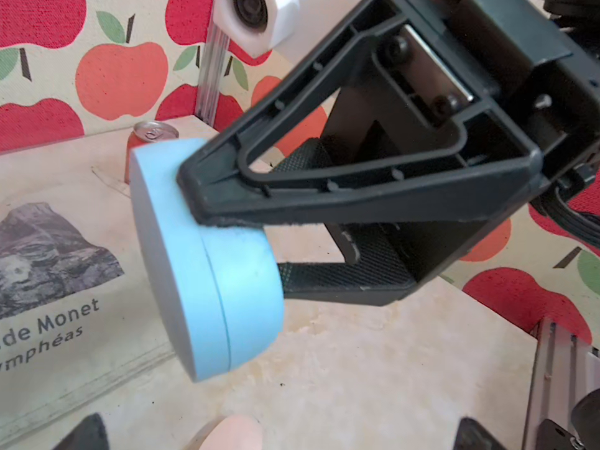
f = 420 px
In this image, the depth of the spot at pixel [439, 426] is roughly 0.451 metres.
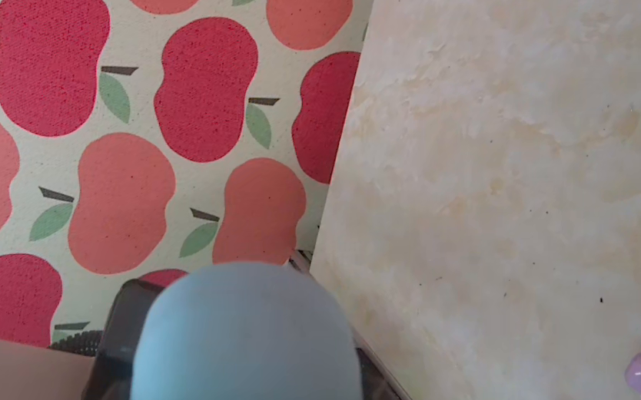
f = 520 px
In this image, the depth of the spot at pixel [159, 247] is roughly 0.719 metres.
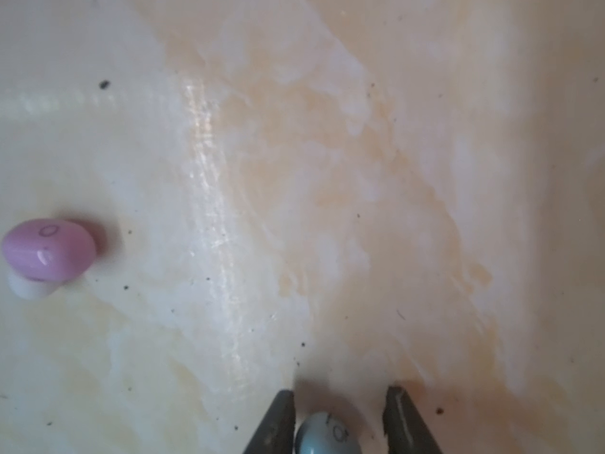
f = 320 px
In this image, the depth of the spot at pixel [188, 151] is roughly 0.093 metres.
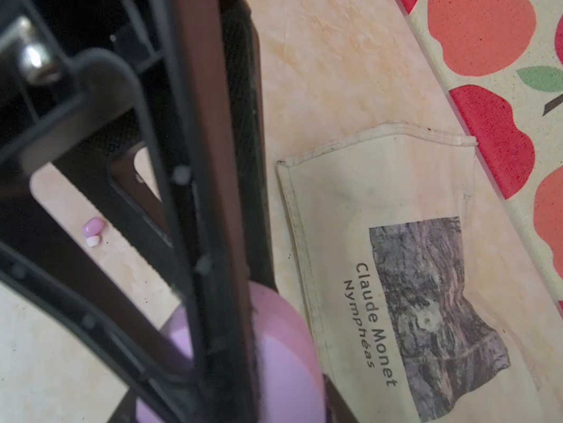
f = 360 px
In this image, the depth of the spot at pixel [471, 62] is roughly 0.620 metres.
